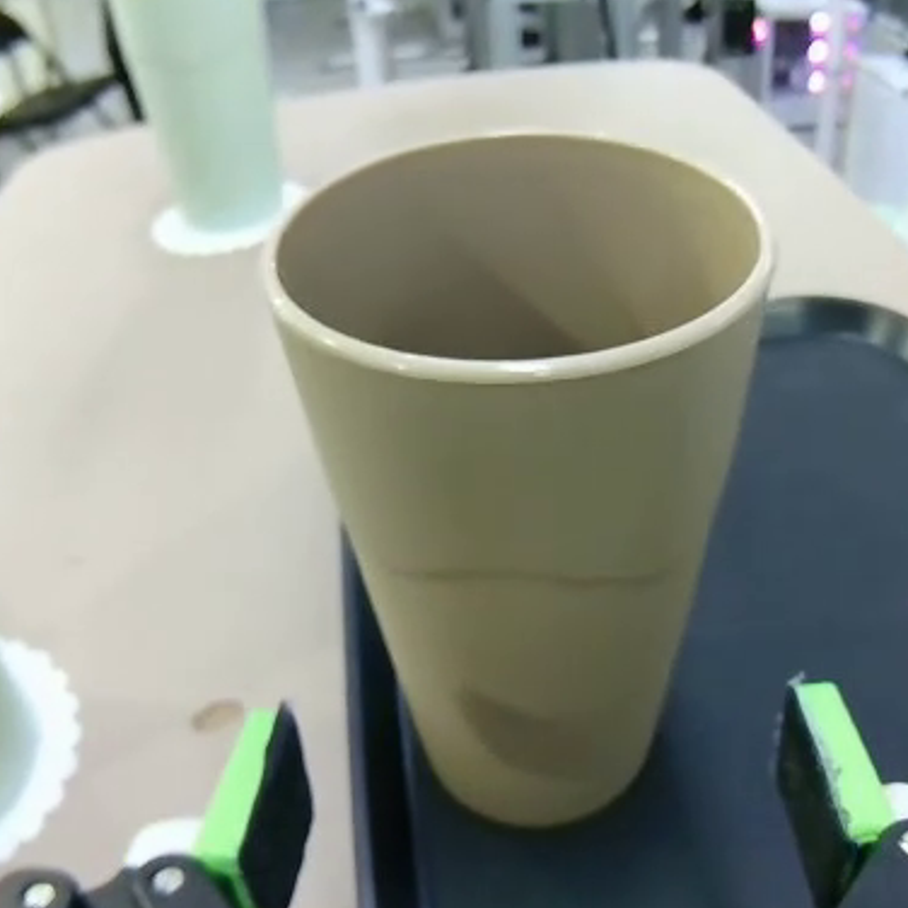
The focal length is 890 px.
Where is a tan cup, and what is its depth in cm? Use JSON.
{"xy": [525, 467], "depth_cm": 12.3}
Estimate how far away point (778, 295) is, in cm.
41.3
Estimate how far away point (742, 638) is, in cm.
26.4
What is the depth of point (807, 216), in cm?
47.4
